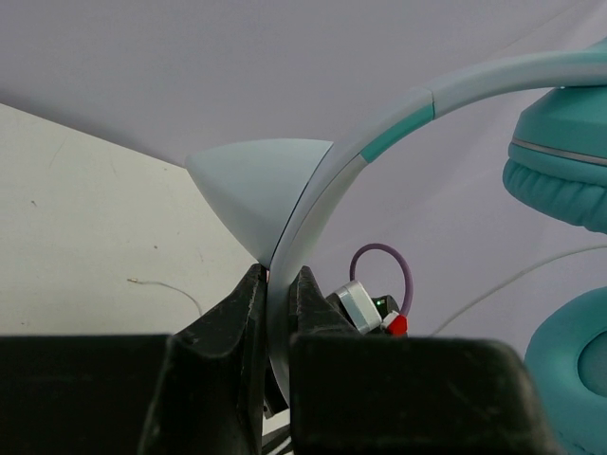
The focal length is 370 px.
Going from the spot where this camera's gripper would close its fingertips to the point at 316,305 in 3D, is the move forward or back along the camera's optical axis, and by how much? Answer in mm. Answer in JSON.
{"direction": "back", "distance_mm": 48}

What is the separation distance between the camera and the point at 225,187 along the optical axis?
122 mm

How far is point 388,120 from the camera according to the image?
10.2cm

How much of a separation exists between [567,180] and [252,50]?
0.63 meters

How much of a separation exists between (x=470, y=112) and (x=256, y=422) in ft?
3.09

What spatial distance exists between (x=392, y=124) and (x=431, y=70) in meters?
0.86

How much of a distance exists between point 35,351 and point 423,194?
94.0cm

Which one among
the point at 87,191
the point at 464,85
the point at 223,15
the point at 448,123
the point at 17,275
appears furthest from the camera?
the point at 448,123

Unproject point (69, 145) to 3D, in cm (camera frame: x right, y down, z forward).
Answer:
(-38.8, -14.6, 63.1)

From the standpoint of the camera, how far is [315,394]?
33 millimetres

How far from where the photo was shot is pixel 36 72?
547 mm

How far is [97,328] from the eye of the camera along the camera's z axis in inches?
20.79

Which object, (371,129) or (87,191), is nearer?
(371,129)

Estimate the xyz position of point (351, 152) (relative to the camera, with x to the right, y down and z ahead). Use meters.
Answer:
(0.016, -0.022, 0.105)

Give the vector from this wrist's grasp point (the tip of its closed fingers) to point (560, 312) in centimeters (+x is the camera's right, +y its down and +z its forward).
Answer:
(12.6, 2.1, 1.9)

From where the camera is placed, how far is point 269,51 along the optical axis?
65.0 centimetres

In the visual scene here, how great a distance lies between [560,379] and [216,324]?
14.8 centimetres

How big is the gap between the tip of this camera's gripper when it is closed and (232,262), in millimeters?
724

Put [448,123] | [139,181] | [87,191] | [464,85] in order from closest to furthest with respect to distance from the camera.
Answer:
[464,85]
[87,191]
[139,181]
[448,123]

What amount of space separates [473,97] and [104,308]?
582 mm

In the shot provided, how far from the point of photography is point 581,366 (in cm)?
15.3

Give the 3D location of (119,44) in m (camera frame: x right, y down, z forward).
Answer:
(-0.263, -0.279, 0.550)

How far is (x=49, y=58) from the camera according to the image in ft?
1.75

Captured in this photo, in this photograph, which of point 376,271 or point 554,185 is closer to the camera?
point 554,185

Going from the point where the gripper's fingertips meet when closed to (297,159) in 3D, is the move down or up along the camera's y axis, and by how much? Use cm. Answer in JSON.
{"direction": "up", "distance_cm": 3.9}

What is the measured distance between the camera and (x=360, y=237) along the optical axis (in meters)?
0.98

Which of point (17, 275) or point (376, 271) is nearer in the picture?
point (17, 275)
